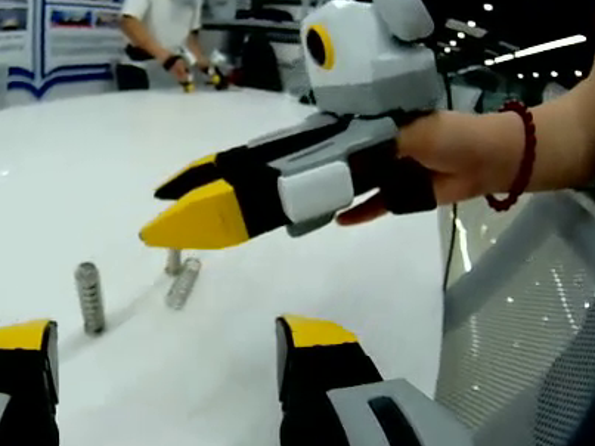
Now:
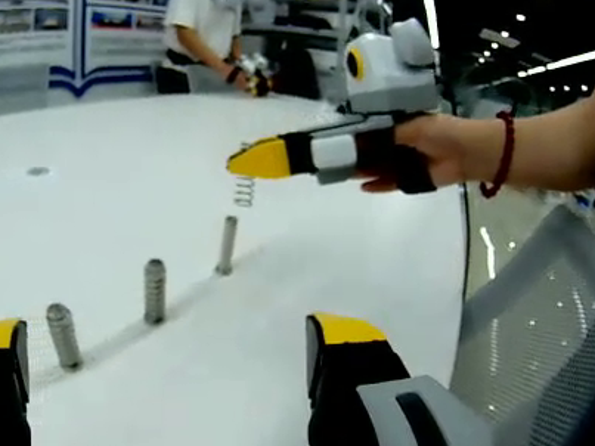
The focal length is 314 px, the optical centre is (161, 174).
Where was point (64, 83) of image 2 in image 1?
[23, 84]
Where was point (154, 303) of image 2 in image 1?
[91, 311]
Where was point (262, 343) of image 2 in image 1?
[217, 349]
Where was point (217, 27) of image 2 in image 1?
[175, 21]
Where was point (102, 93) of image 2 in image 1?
[62, 93]
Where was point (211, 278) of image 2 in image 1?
[160, 280]
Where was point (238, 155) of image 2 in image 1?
moved
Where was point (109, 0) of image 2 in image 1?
out of view
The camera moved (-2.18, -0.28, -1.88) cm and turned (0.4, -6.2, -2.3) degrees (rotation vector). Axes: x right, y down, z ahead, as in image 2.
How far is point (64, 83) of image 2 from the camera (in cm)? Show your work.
Same point in image 1: (23, 84)
Lens distortion: too large to triangulate
Depth by eye ~ 221.2 cm
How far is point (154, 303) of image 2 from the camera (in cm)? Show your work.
Same point in image 1: (91, 311)
Lens distortion: too large to triangulate
Depth by eye ~ 21.8 cm
